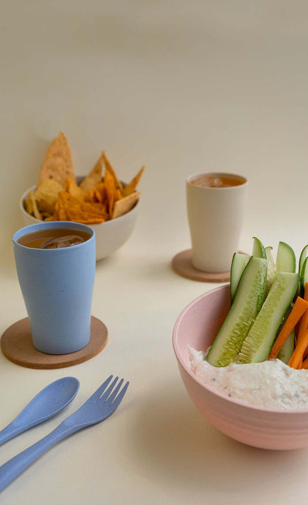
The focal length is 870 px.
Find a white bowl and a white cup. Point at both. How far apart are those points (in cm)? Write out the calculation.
White bowl: pixel (102, 230), depth: about 104.0 cm
White cup: pixel (215, 221), depth: about 104.5 cm
Offset in the image plane: about 13.6 cm
Depth offset = 104.5 - 104.0 = 0.5 cm
Total distance = sqrt(offset in the image plane^2 + depth offset^2) = sqrt(13.6^2 + 0.5^2) = 13.6 cm
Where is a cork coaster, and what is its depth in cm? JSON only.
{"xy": [193, 272], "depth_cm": 106.6}
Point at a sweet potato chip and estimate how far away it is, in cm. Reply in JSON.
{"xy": [58, 162], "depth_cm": 112.7}
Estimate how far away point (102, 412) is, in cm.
79.6
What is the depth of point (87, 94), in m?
1.173
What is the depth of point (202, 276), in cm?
105.2
